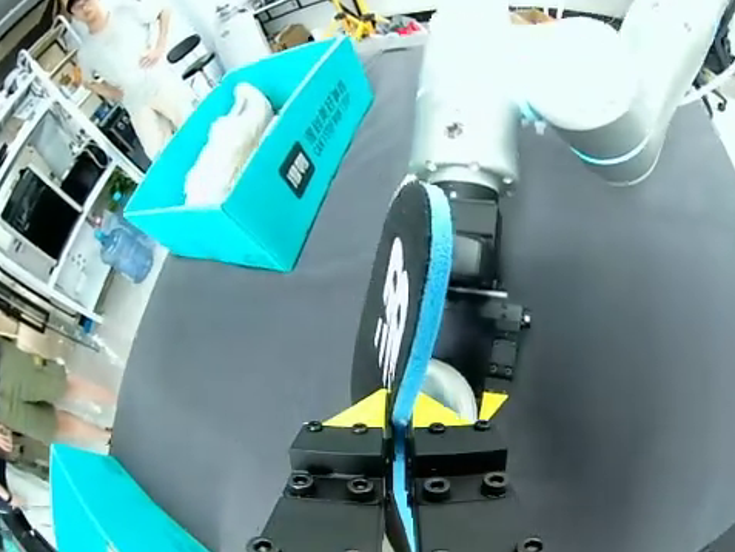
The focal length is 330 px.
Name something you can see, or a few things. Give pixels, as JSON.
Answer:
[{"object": "blue-and-black insole", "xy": [410, 289]}]

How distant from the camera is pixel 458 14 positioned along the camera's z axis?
222mm

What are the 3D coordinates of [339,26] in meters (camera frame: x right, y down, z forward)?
(-0.277, -1.943, 2.008)

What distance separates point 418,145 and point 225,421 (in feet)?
1.228

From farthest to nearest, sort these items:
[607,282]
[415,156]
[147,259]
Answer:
[147,259], [607,282], [415,156]

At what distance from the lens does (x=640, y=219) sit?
278 mm

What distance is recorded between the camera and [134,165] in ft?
7.215

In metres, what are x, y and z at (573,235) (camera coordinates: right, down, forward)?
(0.226, -0.044, 0.304)

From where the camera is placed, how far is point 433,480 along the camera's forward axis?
6.6cm

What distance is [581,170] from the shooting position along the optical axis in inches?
13.11

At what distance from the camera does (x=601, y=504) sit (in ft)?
0.592

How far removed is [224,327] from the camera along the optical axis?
0.413m

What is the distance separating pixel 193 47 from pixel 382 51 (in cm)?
224.2

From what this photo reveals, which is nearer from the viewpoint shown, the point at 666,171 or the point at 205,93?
the point at 666,171

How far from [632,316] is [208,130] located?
2.417 feet

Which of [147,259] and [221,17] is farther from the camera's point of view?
[221,17]

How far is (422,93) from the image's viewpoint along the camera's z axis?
9.80 inches

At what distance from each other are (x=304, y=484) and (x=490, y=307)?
0.197 metres
